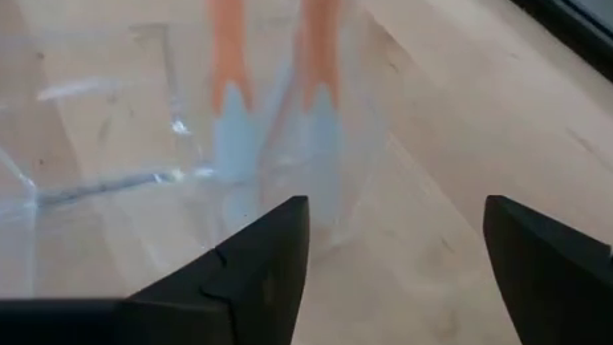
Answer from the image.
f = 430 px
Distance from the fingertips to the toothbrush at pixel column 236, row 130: 5.0 in.
